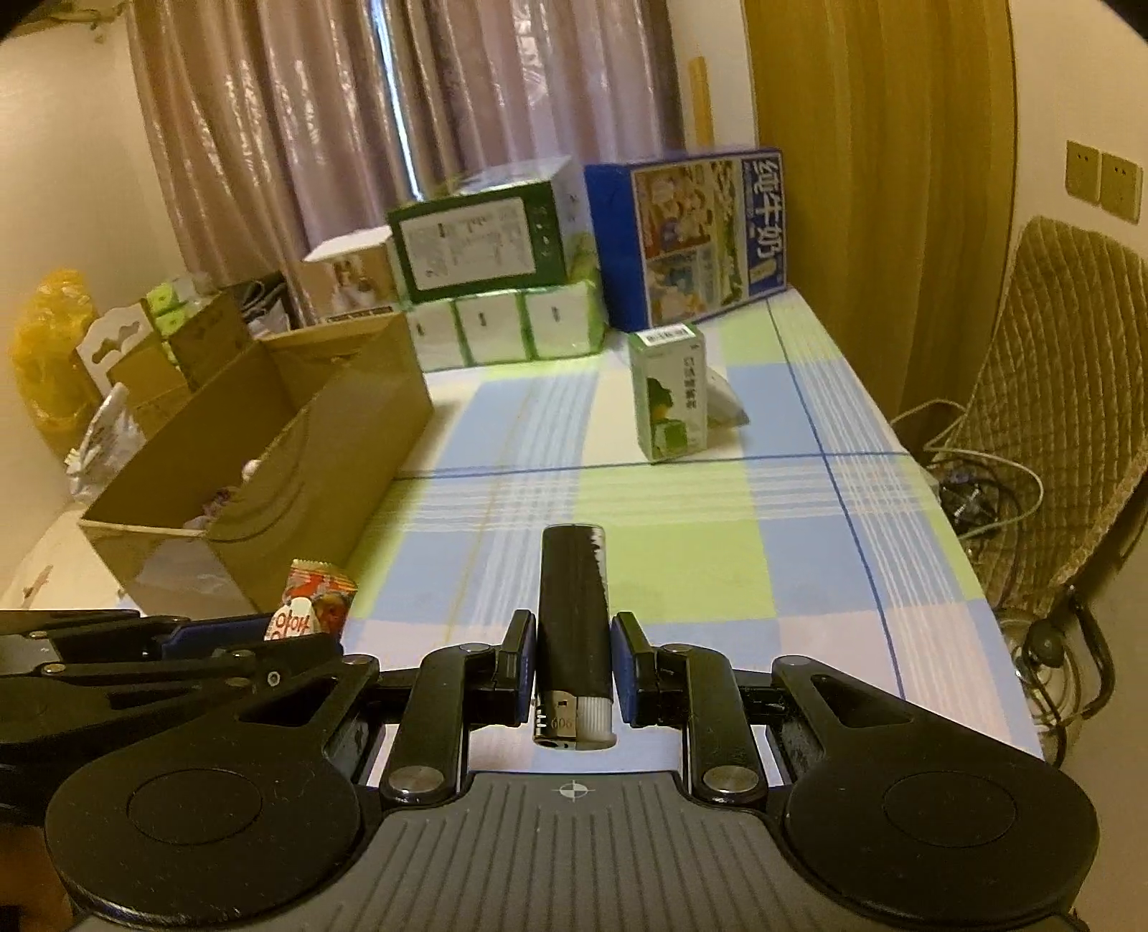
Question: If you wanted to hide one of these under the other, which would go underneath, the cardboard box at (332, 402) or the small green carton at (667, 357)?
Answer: the small green carton

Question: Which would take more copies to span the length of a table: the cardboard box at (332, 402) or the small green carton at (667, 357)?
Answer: the small green carton

